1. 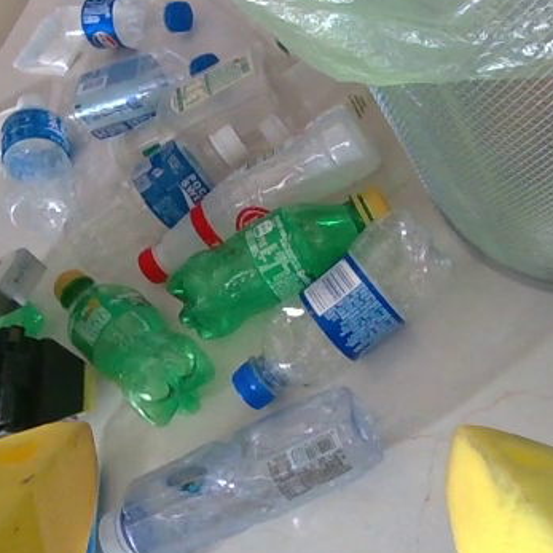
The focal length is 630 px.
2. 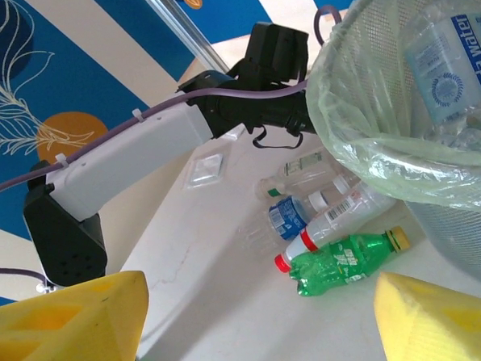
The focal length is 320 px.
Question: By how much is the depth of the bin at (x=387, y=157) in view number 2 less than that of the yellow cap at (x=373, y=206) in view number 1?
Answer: 23 cm

